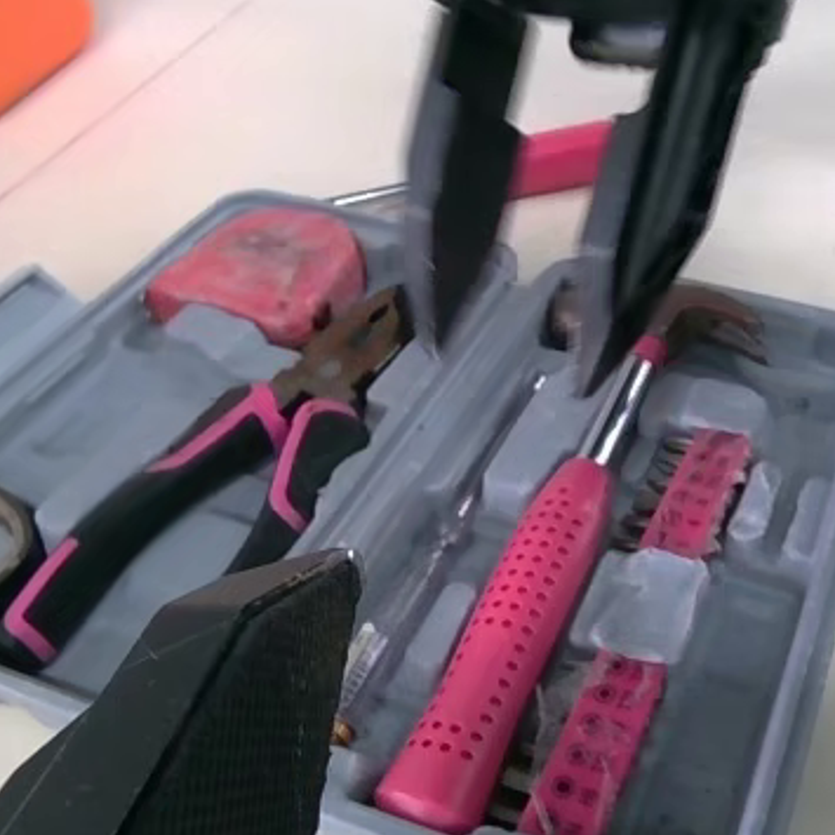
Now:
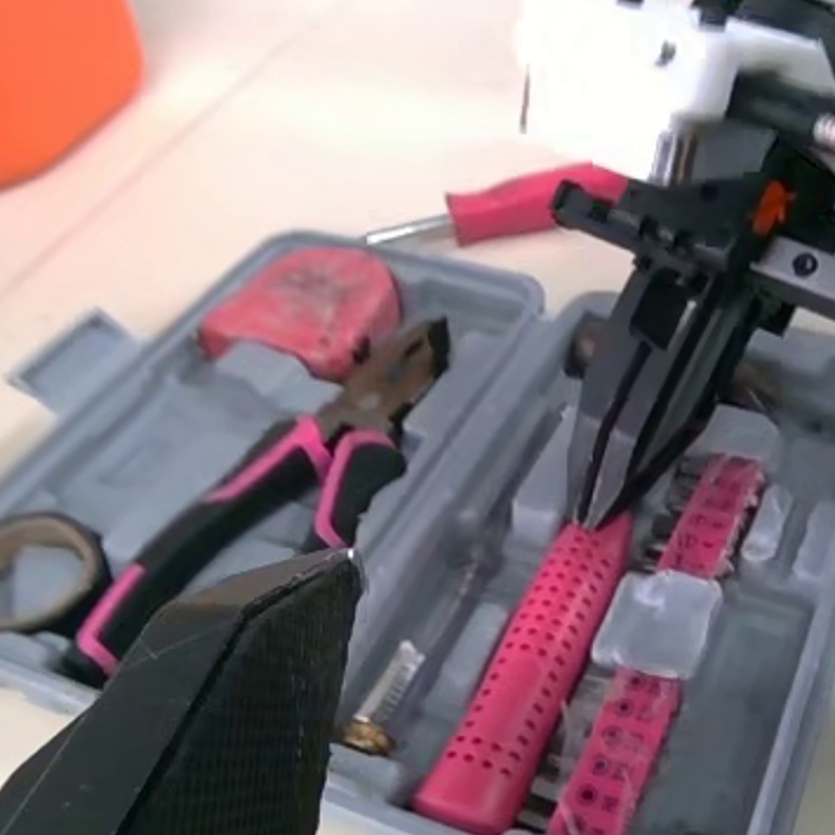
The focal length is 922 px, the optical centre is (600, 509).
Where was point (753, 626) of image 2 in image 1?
[741, 610]
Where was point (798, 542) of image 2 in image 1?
[788, 520]
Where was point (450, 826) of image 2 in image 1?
[415, 823]
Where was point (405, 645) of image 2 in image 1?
[367, 627]
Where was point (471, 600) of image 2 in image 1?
[439, 580]
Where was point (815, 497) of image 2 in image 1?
[804, 474]
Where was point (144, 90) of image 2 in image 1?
[95, 44]
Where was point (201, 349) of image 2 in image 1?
[148, 311]
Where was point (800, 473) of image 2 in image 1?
[789, 449]
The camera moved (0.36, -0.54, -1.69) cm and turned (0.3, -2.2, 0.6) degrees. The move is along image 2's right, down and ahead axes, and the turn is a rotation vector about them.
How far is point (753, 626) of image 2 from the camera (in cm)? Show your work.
Same point in image 1: (741, 610)
Lens distortion: small
Corrected for the turn = (741, 610) rotated by (-0.3, 2.2, -0.6) degrees = (779, 614)
Shift in x = 779 − 753 = 26 px
Pixels from centre = 779 − 600 = 179 px
Depth = (focal length × move right − pixels from centre × move ahead) / shift = (922 × 0.36 − 179 × (-1.69)) / 26 = (331.92 − (-302.51)) / 26 = 634.43 / 26 = 24.4 cm
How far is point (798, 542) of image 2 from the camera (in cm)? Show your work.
Same point in image 1: (788, 520)
Lens distortion: small
Corrected for the turn = (788, 520) rotated by (-0.3, 2.2, -0.6) degrees = (825, 523)
Shift in x = 825 − 798 = 27 px
Pixels from centre = 825 − 600 = 225 px
Depth = (focal length × move right − pixels from centre × move ahead) / shift = (922 × 0.36 − 225 × (-1.69)) / 27 = (331.92 − (-380.25)) / 27 = 712.17 / 27 = 26.4 cm
